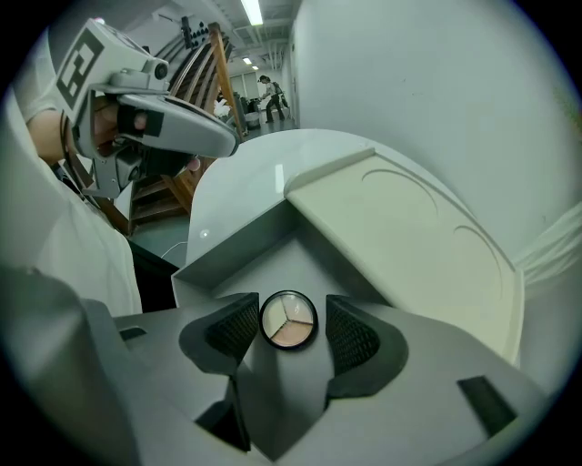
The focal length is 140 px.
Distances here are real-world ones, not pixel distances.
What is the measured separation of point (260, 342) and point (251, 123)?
389.2 centimetres

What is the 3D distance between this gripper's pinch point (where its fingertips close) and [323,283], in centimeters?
4.9

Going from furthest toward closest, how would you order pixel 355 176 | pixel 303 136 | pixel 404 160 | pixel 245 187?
pixel 303 136 → pixel 404 160 → pixel 245 187 → pixel 355 176

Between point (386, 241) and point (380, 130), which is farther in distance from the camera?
point (380, 130)

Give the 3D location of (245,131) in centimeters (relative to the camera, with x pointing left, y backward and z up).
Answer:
(104.3, -256.1, 214.4)

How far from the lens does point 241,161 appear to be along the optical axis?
336 mm

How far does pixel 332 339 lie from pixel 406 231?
3.85 inches

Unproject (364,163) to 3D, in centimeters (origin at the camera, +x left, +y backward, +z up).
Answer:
(-8.4, -14.6, 8.0)

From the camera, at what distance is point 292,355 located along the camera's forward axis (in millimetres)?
101

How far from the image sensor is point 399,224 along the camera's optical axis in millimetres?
96

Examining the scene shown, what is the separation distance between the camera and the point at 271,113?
280.8 centimetres

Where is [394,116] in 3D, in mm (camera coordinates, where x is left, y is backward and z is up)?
(-352, -339, 396)

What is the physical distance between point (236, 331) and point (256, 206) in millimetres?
189

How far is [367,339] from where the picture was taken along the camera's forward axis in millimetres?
46

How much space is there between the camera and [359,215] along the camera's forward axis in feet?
0.34

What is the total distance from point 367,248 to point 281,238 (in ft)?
0.33

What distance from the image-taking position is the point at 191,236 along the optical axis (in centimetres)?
19.8

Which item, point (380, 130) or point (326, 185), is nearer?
point (326, 185)

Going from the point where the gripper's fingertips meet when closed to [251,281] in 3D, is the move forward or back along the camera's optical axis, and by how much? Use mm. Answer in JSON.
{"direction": "forward", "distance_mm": 38}

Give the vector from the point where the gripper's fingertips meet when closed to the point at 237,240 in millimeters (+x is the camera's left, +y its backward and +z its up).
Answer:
(45, -17, 43)

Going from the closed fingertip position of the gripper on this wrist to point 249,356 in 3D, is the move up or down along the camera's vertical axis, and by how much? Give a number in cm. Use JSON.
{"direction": "down", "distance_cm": 6.9}

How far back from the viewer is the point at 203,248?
18.3cm

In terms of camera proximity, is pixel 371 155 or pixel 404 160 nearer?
pixel 371 155

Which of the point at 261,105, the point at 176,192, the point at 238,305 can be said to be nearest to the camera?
the point at 238,305

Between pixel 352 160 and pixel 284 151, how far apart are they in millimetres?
262

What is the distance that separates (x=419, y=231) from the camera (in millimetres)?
90
